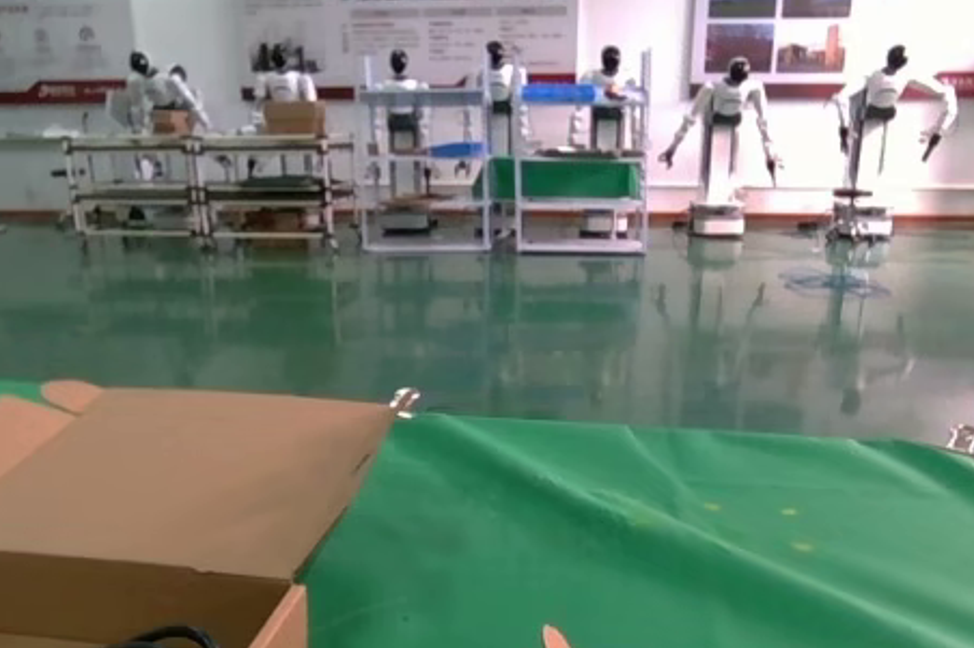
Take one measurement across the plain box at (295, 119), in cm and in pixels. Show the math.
Real size ≈ 38.8 cm
Endpoints: (263, 119), (324, 119)
Size in the image = 324 - 263 = 61 px
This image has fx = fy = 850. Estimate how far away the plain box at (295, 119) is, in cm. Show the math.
Depth = focal length * real size / size in the image = 850 * 38.8 / 61 = 540.7 cm
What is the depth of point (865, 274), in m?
4.810
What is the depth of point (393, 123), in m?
5.200
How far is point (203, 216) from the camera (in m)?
5.652
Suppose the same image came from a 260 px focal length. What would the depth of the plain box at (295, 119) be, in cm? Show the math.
Depth = focal length * real size / size in the image = 260 * 38.8 / 61 = 165.4 cm
